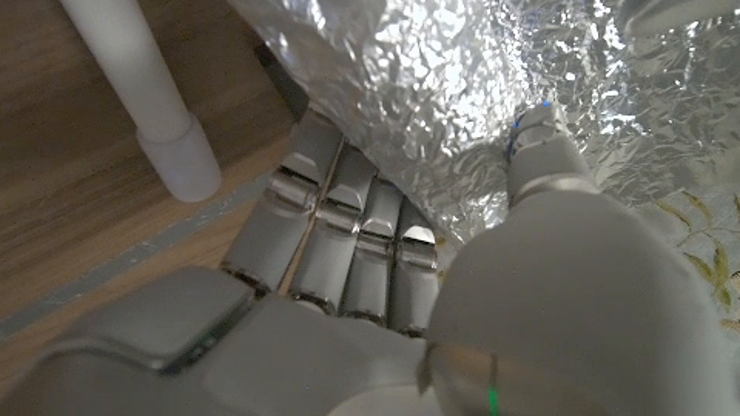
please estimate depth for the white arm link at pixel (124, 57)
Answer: 17 centimetres.
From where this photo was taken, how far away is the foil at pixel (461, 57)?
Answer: 9 centimetres.
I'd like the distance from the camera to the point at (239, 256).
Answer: 9 centimetres.
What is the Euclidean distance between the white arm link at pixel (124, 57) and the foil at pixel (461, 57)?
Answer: 16 centimetres.
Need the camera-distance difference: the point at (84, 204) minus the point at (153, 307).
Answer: 17 centimetres.
